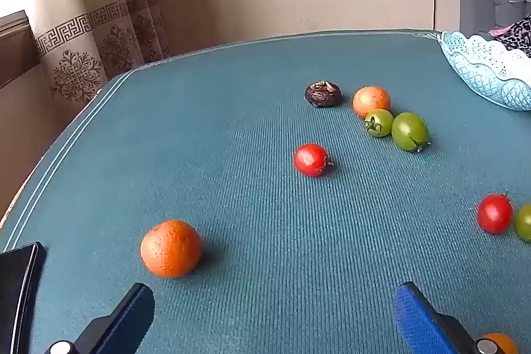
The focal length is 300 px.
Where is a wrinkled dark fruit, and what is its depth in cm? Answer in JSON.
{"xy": [322, 94], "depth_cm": 30.5}
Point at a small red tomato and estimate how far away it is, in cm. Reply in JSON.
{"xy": [493, 214], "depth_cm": 16.4}
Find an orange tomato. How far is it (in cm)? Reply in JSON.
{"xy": [370, 99], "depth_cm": 26.5}
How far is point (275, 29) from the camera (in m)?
1.343
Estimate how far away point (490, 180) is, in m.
0.210
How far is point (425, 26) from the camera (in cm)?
132.9
